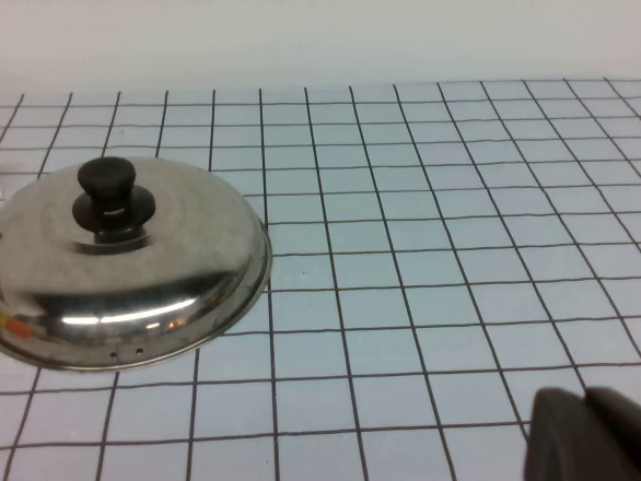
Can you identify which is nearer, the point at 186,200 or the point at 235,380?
the point at 235,380

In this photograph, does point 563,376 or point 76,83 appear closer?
point 563,376

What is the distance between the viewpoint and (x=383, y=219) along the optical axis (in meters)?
0.553

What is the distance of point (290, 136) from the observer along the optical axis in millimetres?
655

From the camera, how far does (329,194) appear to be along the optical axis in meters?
0.579

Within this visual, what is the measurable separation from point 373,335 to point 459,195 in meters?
0.195

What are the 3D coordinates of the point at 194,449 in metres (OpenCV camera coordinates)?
(-0.071, 0.118, 0.371)

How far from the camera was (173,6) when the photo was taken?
67.6 centimetres

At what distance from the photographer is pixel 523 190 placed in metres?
0.595

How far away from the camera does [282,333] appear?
443 millimetres

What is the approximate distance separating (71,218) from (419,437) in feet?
0.904

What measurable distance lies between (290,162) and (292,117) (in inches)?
3.35

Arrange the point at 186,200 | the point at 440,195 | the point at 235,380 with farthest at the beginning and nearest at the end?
the point at 440,195, the point at 186,200, the point at 235,380

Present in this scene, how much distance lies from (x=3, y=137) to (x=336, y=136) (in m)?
0.314

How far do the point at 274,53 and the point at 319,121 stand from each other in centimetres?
10.2

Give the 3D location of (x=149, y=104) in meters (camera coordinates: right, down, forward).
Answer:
(-0.177, -0.140, 0.690)

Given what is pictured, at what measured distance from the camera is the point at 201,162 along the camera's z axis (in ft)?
2.008

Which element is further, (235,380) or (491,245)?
(491,245)

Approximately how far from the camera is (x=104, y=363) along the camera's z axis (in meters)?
0.415

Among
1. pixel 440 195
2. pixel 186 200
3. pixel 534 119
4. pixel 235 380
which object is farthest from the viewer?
pixel 534 119

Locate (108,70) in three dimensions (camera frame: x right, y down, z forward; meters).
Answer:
(-0.224, -0.180, 0.710)

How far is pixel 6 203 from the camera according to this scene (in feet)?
1.643

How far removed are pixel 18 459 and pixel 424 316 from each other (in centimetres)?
26.7
